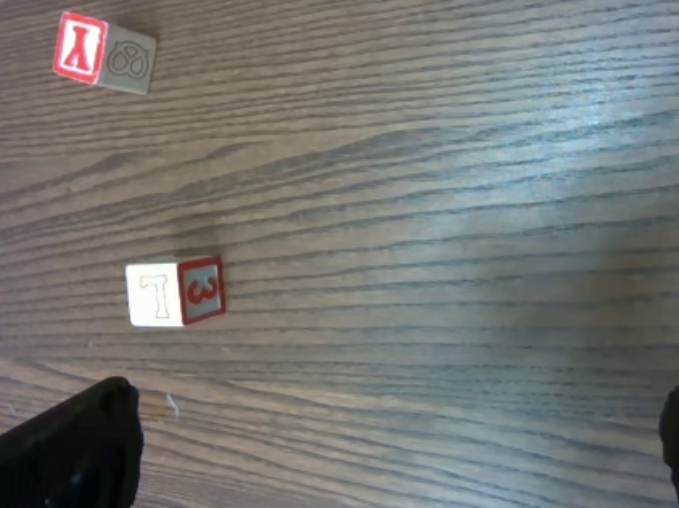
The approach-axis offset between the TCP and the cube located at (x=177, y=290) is 5 in.
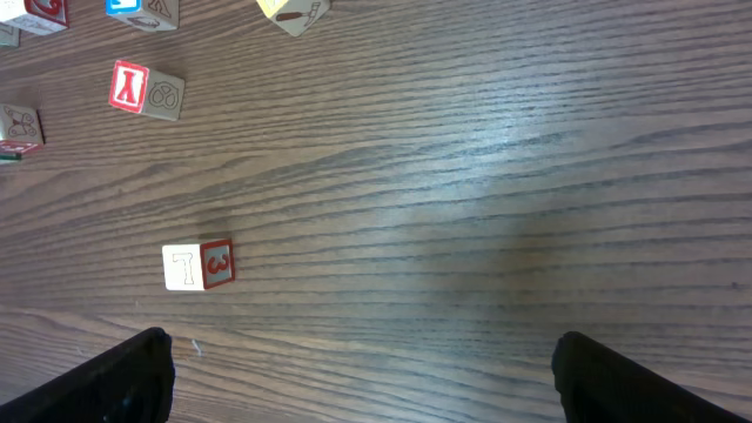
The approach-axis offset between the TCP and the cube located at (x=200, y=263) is 5 in.
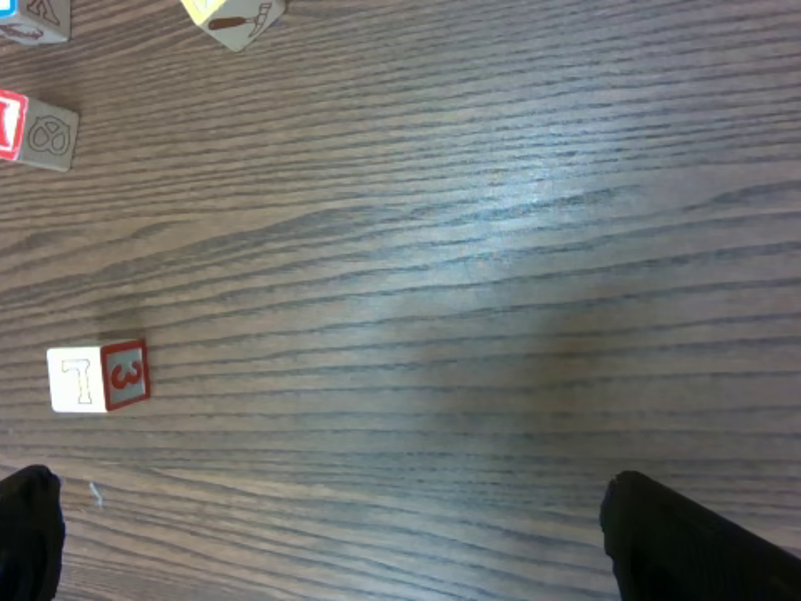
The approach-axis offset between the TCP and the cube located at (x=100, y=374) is 5 in.
